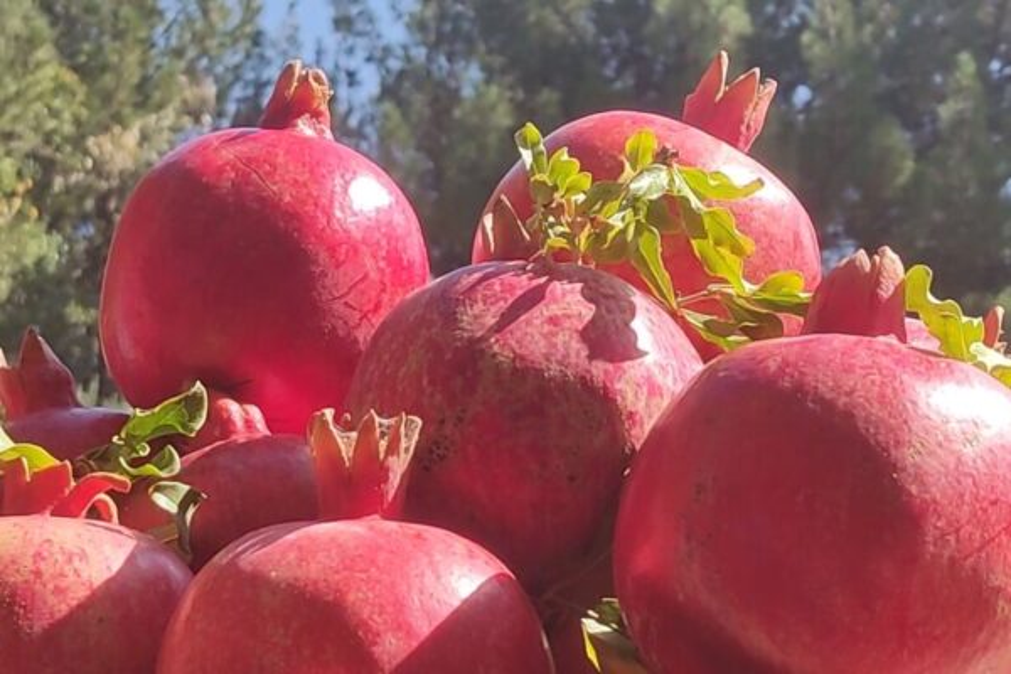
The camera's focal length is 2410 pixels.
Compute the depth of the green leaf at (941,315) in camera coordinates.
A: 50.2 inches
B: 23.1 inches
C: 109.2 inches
B: 23.1 inches
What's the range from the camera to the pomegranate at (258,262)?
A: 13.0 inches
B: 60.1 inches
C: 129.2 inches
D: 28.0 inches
D: 28.0 inches
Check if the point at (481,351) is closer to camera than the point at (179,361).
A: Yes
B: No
A: Yes
